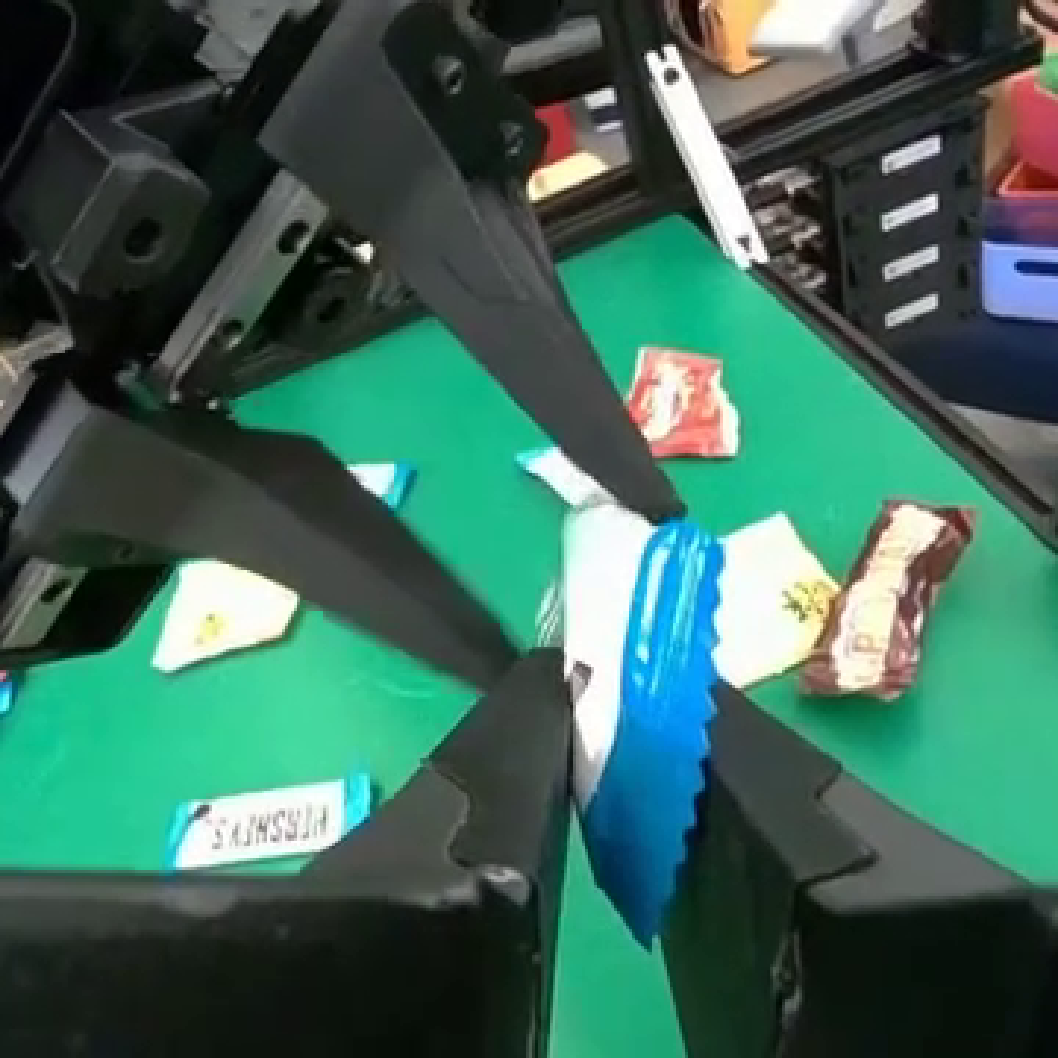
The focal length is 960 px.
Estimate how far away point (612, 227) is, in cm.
67.6
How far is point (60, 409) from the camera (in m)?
0.15
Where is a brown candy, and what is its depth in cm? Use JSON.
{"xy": [862, 659], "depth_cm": 33.8}
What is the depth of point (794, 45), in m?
0.95
